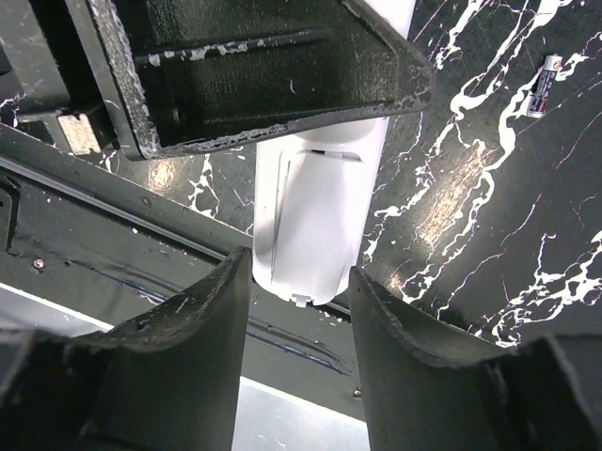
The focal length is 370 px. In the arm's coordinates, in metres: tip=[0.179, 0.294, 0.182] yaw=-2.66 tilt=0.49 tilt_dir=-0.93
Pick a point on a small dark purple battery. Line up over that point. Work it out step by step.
Small dark purple battery: pixel (552, 65)
Where the gripper would land: (300, 277)
Gap right in the picture: about 0.163 m
Gap up in the picture: about 0.083 m
Picture right, in the arm's axes = (cos(yaw), sin(yaw)) = (cos(-2.66), sin(-2.66)) = (-0.886, -0.463)
Picture up, in the arm's axes = (-sin(yaw), cos(yaw)) = (0.463, -0.886)
Move = gap right * picture right + gap up * picture up = 0.163 * (-0.886, -0.463) + 0.083 * (0.463, -0.886) = (-0.106, -0.149) m
Target = tip + move = (0.179, 0.294) + (-0.106, -0.149) = (0.073, 0.145) m
Distance to move = sqrt((-0.106)^2 + (-0.149)^2) = 0.183 m
Lined up before moving (within 0.02 m)? 0.183 >= 0.02, so no
